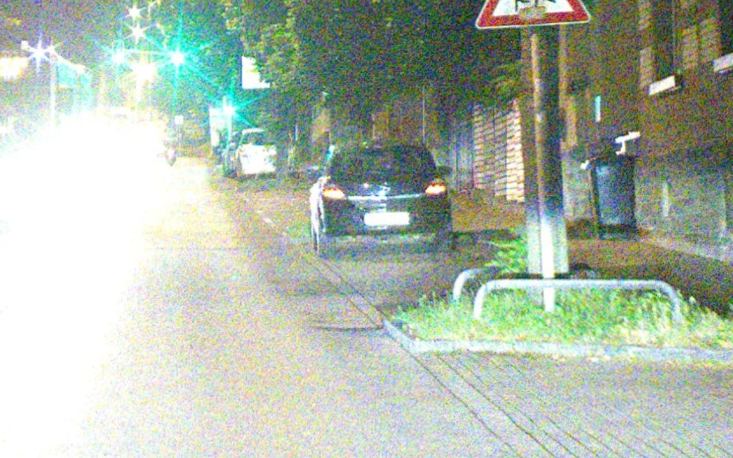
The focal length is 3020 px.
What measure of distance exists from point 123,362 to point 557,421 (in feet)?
16.0

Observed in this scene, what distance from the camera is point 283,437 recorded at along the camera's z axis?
51.3 ft

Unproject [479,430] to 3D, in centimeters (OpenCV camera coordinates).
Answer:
(59, 104, 1585)

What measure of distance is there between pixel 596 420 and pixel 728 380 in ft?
7.41

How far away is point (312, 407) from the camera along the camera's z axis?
17243 mm

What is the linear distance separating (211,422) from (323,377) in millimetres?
3095

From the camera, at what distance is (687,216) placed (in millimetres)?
36127

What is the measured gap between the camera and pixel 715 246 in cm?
3405

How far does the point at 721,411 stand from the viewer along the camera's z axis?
16.6 meters

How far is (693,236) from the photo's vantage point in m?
35.7

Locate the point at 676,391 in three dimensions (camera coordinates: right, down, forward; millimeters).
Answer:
(1809, 944, 17816)

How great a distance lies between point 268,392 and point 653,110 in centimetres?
2326

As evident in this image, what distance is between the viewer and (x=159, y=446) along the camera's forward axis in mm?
15072

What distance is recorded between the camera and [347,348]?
2172 centimetres

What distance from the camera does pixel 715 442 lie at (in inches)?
591

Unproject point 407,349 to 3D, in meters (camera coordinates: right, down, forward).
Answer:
(0.29, 0.85, 21.69)
